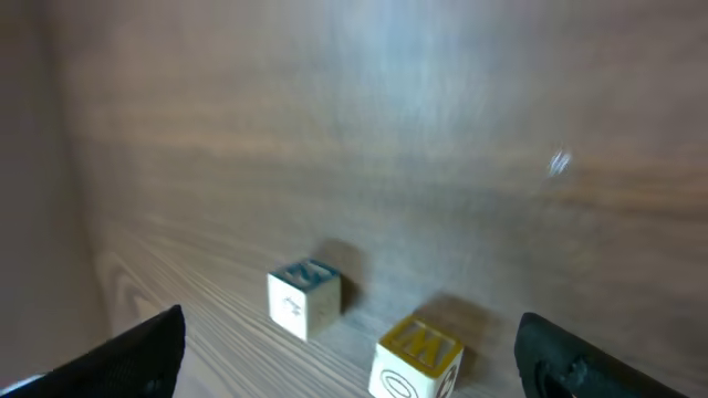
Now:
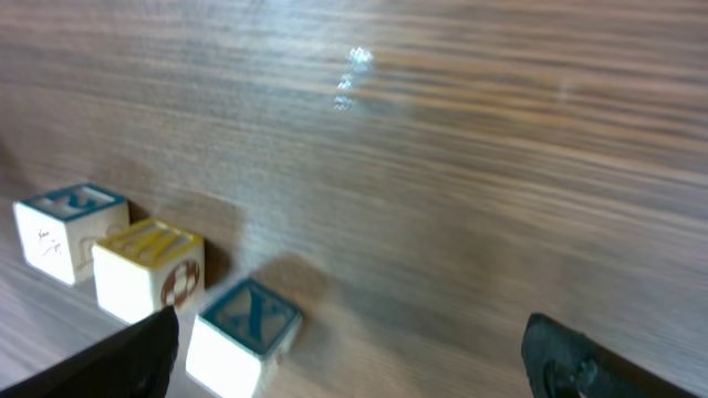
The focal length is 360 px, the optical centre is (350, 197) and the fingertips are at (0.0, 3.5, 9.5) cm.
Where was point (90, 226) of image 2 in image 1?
[318, 295]
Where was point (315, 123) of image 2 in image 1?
[514, 216]
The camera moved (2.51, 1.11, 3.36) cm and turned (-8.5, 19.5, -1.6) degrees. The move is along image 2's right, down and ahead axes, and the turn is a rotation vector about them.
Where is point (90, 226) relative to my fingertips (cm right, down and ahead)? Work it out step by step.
Match in image 1: (318, 295)
Lens distortion: small
Without the rotation = (318, 295) rotated by (8.5, -19.5, 1.6) degrees = (186, 243)
Shift in x = 186 - 90 = 96 px
Pixels from centre = 186 - 350 = -164 px
Depth = (focal length * move right - pixels from centre * move ahead) / shift = (360 * 2.51 - (-164) * 3.36) / 96 = (903.6 - (-551.04)) / 96 = 1454.64 / 96 = 15.2 cm
Right of the camera = (x - centre x) * depth / focal length = (90 - 350) * 15.2 / 360 = -11.0 cm
Down from the camera = (y - centre y) * depth / focal length = (226 - 197) * 15.2 / 360 = 1.2 cm
Offset = (right, down, depth) - fingertips = (-11.0, 1.2, 15.2) - (0.0, 3.5, 9.5) = (-11.0, -2.3, 5.7) cm
Between the fingers? no
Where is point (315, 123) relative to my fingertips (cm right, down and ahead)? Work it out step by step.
Match in image 1: (514, 216)
Lens distortion: small
Without the rotation = (514, 216) rotated by (8.5, -19.5, 1.6) degrees = (382, 165)
Shift in x = 382 - 315 = 67 px
Pixels from centre = 382 - 350 = 32 px
Depth = (focal length * move right - pixels from centre * move ahead) / shift = (360 * 2.51 - 32 * 3.36) / 67 = (903.6 - 107.52) / 67 = 796.08 / 67 = 11.9 cm
Right of the camera = (x - centre x) * depth / focal length = (315 - 350) * 11.9 / 360 = -1.2 cm
Down from the camera = (y - centre y) * depth / focal length = (123 - 197) * 11.9 / 360 = -2.4 cm
Offset = (right, down, depth) - fingertips = (-1.2, -2.4, 11.9) - (0.0, 3.5, 9.5) = (-1.2, -5.9, 2.4) cm
Between the fingers? no
